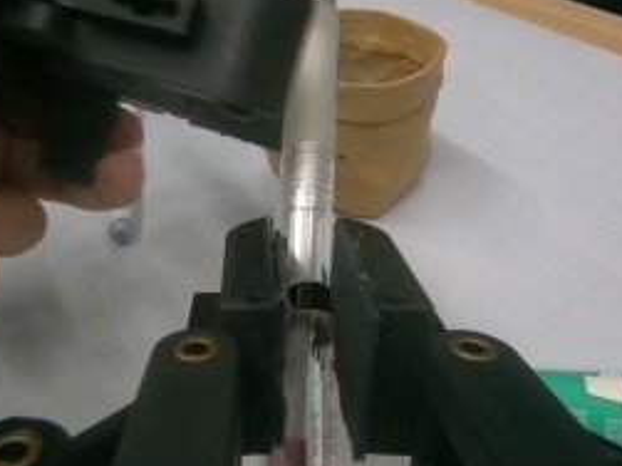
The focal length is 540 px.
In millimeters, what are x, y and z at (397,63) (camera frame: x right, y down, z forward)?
(42, -84, 275)

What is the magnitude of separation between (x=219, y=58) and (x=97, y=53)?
0.085ft

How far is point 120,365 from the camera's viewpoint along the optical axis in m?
0.22

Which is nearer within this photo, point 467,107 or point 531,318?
point 531,318

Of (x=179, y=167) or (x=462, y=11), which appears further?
(x=462, y=11)

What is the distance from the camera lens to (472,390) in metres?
0.06

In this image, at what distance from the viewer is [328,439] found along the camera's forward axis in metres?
0.08

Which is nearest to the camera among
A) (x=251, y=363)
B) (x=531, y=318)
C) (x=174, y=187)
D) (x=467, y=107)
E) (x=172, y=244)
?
(x=251, y=363)

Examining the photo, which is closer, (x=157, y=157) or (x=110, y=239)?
(x=110, y=239)

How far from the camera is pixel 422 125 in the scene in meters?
0.25

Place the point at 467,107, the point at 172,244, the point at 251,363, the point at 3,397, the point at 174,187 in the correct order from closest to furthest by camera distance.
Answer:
the point at 251,363
the point at 3,397
the point at 172,244
the point at 174,187
the point at 467,107

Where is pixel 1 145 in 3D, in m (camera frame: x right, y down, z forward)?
(-0.097, -0.028, 0.159)

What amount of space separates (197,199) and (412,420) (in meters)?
0.23

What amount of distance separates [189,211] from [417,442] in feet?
0.74

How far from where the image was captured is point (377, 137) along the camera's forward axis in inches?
9.51

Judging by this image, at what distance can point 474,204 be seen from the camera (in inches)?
11.20

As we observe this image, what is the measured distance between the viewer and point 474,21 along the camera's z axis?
433 millimetres

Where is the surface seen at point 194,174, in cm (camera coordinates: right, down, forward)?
(-6.8, -3.4, 30.6)

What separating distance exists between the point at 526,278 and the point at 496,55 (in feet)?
0.67

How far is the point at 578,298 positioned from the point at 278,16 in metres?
0.20

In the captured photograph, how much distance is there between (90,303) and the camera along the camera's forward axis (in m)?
0.24

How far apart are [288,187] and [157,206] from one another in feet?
0.68

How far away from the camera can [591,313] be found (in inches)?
9.30
